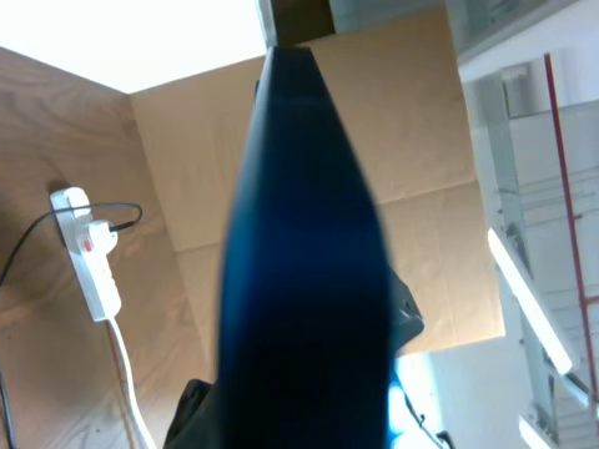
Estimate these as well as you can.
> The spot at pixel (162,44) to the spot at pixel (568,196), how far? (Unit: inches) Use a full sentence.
Going straight from the spot at pixel (162,44) to the spot at pixel (568,196) covers 123.5 in.
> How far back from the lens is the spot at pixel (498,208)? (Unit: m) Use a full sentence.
In camera coordinates, the spot at pixel (498,208) has a depth of 3.478 m.
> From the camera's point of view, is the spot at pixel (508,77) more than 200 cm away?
yes
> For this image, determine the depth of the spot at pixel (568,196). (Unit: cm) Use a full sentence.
The estimated depth of the spot at pixel (568,196) from the camera is 296.9 cm.
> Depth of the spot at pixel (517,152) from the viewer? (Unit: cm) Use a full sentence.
The distance between the lens and the spot at pixel (517,152) is 303.1 cm.
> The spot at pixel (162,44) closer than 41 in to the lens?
yes
